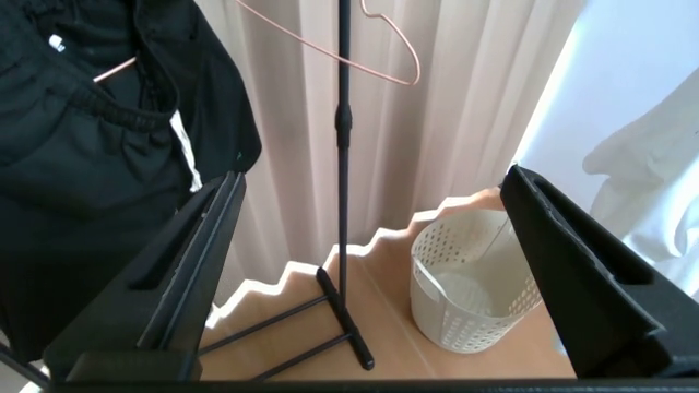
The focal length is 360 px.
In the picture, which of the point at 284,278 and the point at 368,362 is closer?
the point at 368,362

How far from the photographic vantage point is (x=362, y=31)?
2.885 ft

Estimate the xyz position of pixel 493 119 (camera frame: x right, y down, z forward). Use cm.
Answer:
(53.0, -29.3, 131.4)

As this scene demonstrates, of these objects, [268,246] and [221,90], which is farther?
[268,246]

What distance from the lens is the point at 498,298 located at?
1.27 meters

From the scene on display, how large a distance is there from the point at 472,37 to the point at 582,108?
0.55 meters

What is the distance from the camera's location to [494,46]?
1.07 m

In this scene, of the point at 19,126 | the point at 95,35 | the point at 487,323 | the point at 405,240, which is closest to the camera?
the point at 19,126

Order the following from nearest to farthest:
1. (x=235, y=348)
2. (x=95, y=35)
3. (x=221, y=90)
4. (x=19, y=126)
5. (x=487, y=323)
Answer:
(x=19, y=126)
(x=95, y=35)
(x=221, y=90)
(x=487, y=323)
(x=235, y=348)

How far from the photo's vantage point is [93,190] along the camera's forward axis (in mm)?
452

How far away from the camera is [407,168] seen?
4.257ft

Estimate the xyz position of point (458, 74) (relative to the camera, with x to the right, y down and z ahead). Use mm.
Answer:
(334, -380, 1092)

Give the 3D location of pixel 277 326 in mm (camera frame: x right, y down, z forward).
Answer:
(-248, 448, 1248)

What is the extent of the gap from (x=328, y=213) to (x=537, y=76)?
88.1 centimetres

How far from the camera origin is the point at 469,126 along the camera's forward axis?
128.0cm

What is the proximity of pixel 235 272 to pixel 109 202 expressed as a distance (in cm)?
81.0

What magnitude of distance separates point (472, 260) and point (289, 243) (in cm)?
68.0

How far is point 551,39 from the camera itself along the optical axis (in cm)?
115.3

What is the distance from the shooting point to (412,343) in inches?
48.05

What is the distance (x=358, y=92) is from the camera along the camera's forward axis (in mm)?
992

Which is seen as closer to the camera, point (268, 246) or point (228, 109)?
point (228, 109)

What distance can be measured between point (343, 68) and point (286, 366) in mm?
946

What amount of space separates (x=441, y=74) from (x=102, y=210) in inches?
36.69
